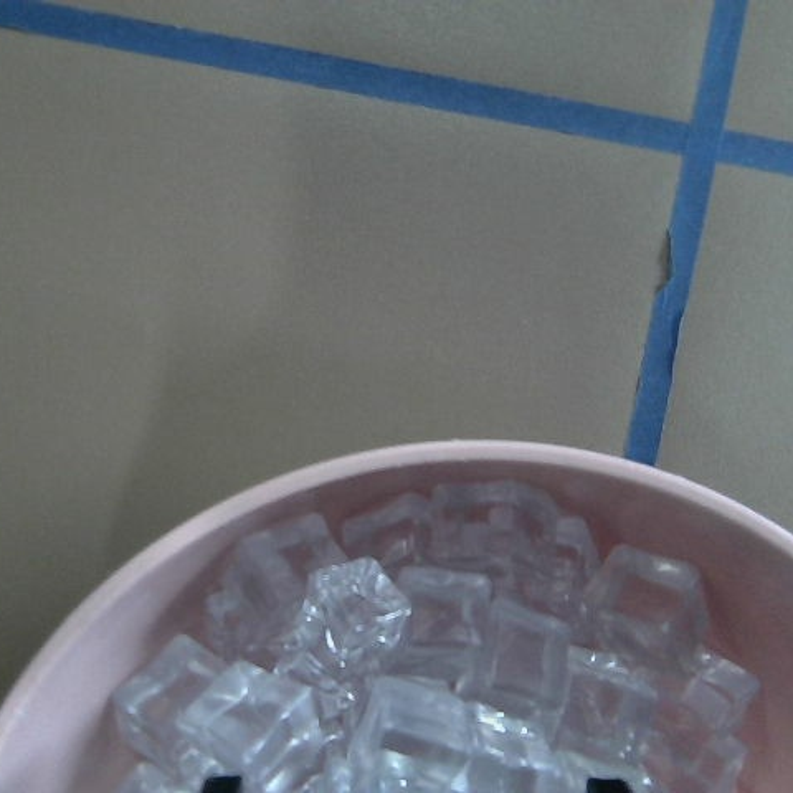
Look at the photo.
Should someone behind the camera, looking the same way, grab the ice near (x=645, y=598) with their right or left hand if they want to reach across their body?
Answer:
Left.
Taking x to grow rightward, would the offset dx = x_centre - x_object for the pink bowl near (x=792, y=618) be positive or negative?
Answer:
Negative.
